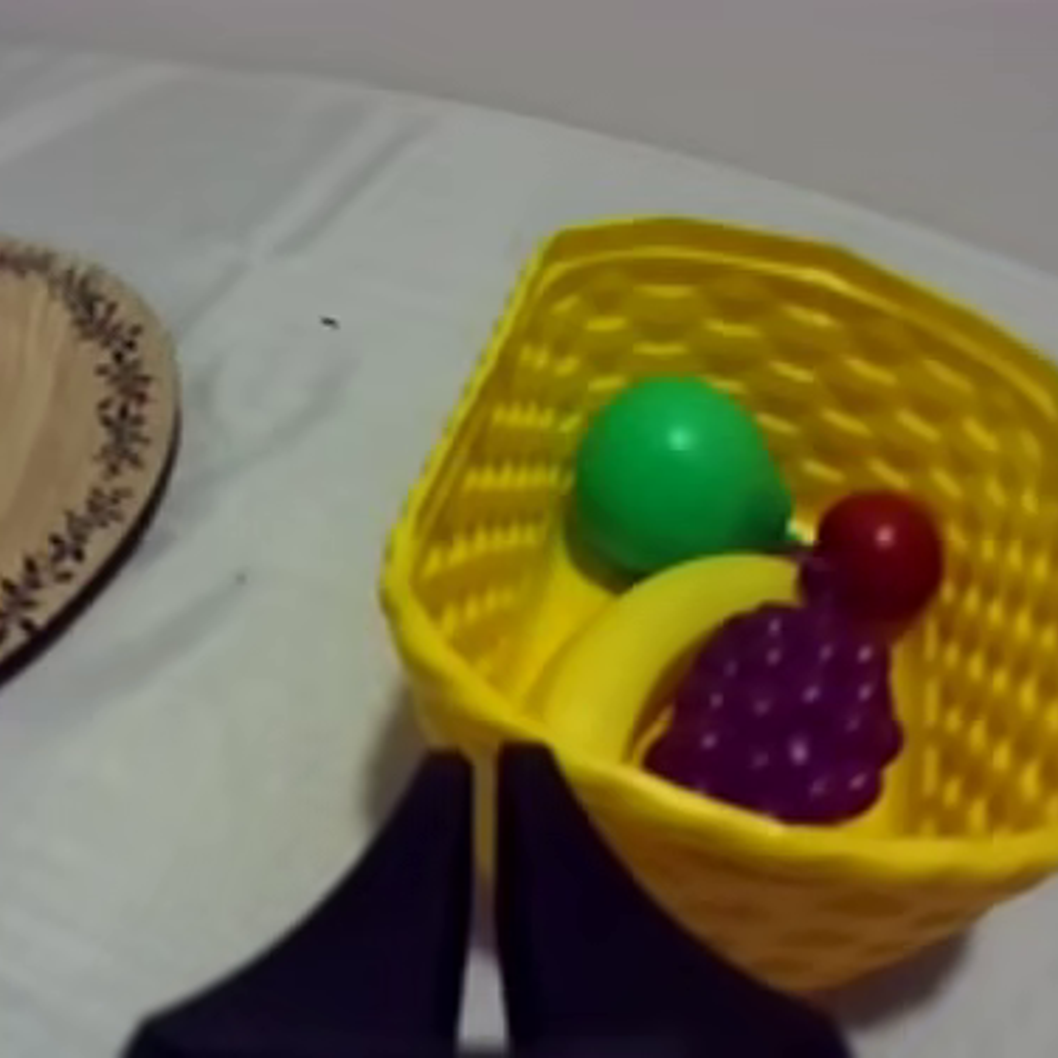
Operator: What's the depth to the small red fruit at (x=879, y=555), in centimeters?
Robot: 35.2 centimeters
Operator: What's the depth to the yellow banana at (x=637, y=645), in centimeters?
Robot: 31.4 centimeters
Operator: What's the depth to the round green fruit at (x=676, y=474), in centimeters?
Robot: 34.3 centimeters
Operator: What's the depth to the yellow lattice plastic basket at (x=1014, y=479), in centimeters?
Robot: 34.0 centimeters
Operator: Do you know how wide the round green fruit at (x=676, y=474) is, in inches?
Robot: 2.6 inches
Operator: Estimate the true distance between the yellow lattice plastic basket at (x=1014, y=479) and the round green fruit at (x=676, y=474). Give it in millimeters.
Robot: 115 millimeters
